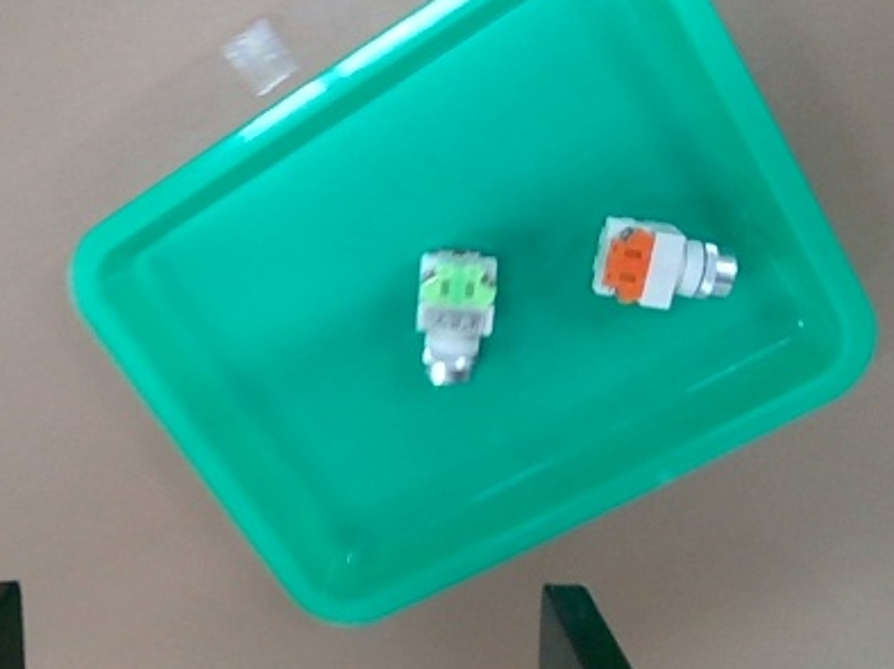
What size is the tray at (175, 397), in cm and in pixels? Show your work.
Actual size ≈ 32.7 cm
Opposite edges: (202, 477), (768, 112)
Apparent size = √((768 - 202)² + (477 - 112)²) = 673 px
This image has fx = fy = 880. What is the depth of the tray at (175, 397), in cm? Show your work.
Depth = focal length · actual size / apparent size = 880 · 32.7 / 673 = 42.8 cm
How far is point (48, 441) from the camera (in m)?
0.51
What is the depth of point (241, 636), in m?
0.53
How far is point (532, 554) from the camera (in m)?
0.49
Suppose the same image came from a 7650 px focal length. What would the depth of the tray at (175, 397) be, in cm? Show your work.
Depth = focal length · actual size / apparent size = 7650 · 32.7 / 673 = 371.7 cm
